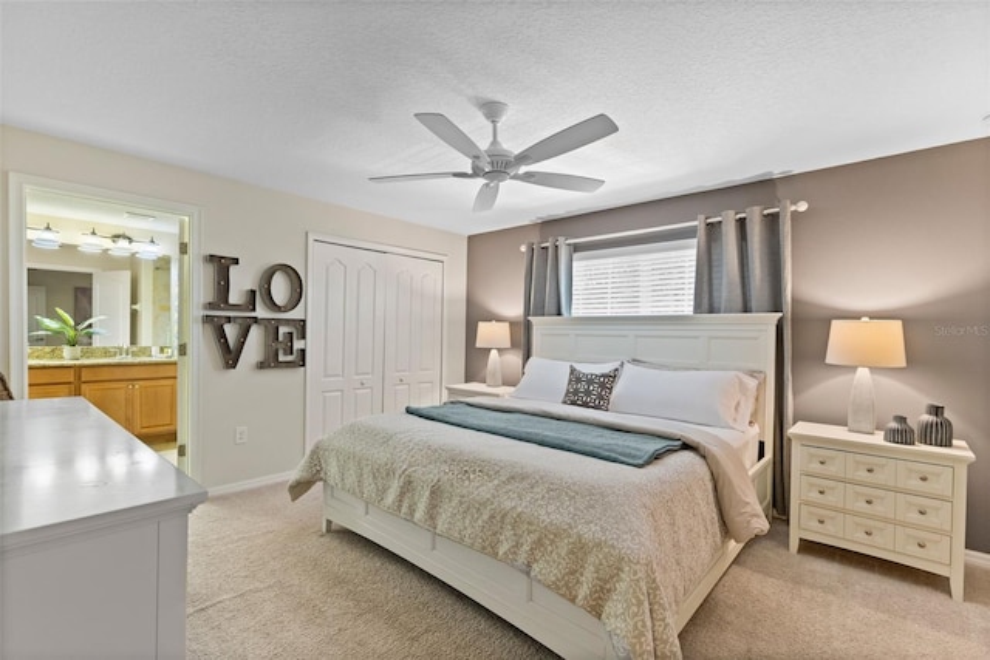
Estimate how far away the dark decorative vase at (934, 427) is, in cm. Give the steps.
Edges: (934, 403), (934, 446)
Actual span ≈ 22.9 cm
Span in pixels = 446 - 403 = 43 px
Focal length ≈ 460 px
Depth = focal length * actual span / span in pixels = 460 * 22.9 / 43 = 245.0 cm
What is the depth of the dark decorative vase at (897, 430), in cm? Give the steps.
Edges: (883, 432), (915, 432)
Actual span ≈ 17.1 cm
Span in pixels = 915 - 883 = 32 px
Depth = focal length * actual span / span in pixels = 460 * 17.1 / 32 = 245.8 cm
